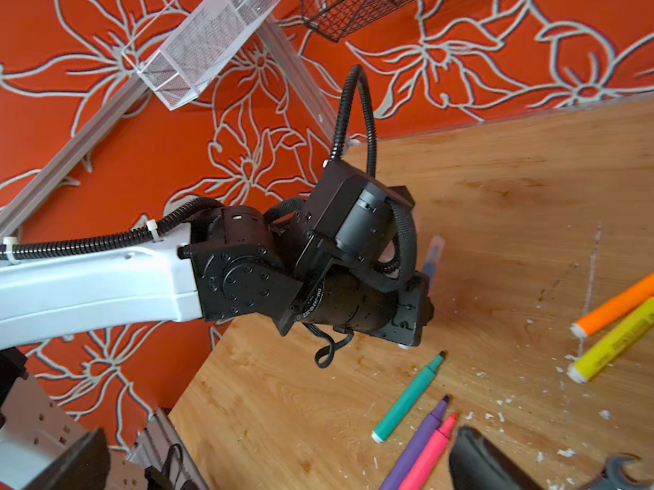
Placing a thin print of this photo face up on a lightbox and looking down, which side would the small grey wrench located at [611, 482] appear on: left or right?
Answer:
right
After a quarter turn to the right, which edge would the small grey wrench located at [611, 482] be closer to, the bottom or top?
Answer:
bottom
